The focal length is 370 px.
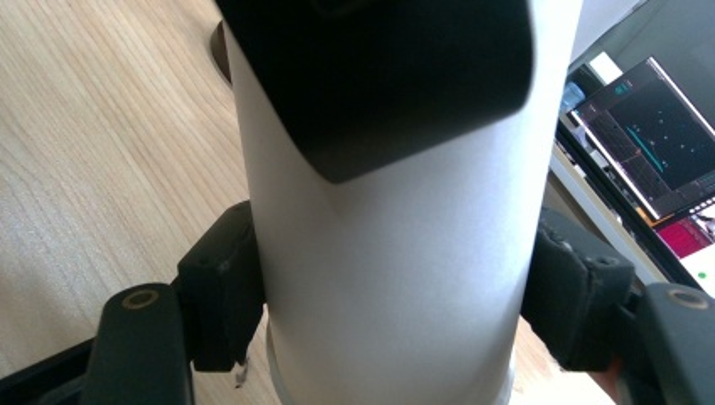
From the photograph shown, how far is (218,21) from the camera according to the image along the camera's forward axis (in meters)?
0.284

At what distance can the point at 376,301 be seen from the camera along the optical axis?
6.3cm

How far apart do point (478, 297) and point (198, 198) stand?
0.142 meters

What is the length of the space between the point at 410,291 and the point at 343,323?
1.4 centimetres

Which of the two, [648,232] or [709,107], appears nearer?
[648,232]

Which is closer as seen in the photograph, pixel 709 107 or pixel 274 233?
pixel 274 233

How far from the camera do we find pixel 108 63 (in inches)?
7.06

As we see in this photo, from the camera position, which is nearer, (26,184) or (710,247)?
(26,184)

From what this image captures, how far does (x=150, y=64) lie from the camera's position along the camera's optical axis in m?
0.200

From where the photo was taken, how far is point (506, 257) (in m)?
0.064

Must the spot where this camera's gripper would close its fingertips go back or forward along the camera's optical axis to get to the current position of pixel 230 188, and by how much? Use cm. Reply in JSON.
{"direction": "forward", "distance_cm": 7.5}

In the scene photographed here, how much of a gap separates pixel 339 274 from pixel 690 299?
5.7cm

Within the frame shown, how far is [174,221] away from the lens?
153 mm

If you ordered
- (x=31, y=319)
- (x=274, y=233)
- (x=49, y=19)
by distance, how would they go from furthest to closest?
1. (x=49, y=19)
2. (x=31, y=319)
3. (x=274, y=233)

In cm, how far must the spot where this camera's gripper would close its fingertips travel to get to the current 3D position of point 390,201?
5.9

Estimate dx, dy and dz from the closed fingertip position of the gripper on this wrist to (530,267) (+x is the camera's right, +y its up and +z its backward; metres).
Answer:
(0.030, -0.008, 0.031)

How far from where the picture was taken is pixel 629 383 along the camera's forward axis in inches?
2.40

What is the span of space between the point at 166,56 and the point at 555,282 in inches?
9.06

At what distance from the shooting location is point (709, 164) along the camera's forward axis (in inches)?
57.21

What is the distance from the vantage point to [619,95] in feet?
4.900

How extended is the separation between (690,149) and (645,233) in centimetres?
75.9

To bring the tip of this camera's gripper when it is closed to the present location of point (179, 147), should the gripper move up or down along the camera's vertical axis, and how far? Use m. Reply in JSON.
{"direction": "up", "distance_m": 0.033}

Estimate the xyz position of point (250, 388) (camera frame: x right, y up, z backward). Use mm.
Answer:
(-39, -69, -134)

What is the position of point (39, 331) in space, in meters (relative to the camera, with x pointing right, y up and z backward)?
(-0.089, -0.036, -0.102)

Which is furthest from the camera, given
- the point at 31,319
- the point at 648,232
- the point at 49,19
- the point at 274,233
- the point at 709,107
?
the point at 709,107

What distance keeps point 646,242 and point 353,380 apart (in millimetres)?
1239

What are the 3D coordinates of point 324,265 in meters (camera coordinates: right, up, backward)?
(-0.005, -0.011, -0.062)
